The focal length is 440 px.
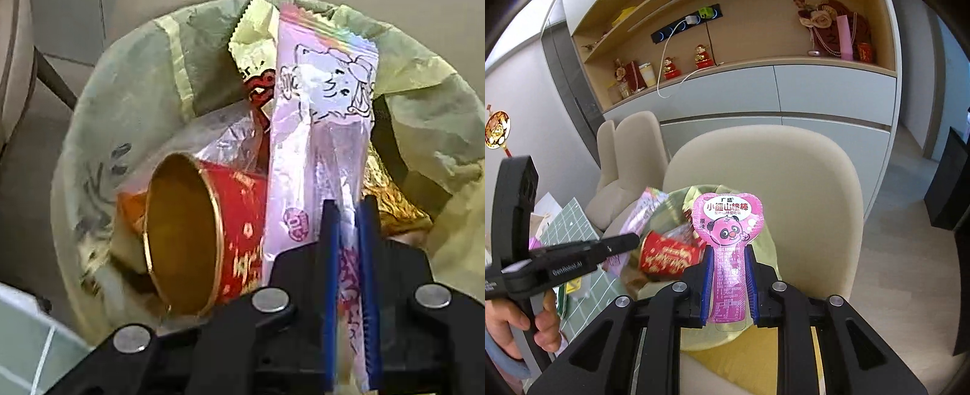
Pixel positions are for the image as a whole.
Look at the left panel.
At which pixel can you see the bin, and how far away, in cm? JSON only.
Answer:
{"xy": [121, 109], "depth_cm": 20.8}

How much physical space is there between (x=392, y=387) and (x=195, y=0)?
0.221 meters

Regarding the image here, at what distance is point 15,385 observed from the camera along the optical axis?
0.183 meters

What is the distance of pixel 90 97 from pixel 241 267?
0.099 m

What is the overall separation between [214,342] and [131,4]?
0.698ft

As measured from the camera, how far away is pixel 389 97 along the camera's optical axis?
0.240 meters

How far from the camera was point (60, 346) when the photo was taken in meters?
0.194

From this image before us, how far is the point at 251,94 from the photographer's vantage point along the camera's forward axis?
0.767ft

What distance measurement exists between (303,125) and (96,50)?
3.633 feet

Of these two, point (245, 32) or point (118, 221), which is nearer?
point (118, 221)

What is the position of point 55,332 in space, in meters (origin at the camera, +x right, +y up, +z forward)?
(-0.093, -0.068, 0.196)

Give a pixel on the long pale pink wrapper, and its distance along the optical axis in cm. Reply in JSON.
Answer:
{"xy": [323, 116], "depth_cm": 12.7}

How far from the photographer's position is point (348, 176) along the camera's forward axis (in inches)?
4.84

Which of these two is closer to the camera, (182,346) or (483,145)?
(182,346)

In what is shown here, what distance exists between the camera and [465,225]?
0.211 metres

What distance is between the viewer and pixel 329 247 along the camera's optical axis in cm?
10.0

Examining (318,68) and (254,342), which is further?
(318,68)

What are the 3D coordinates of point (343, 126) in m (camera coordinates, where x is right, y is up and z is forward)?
(0.029, 0.021, 0.126)

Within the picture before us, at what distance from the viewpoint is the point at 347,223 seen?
119mm
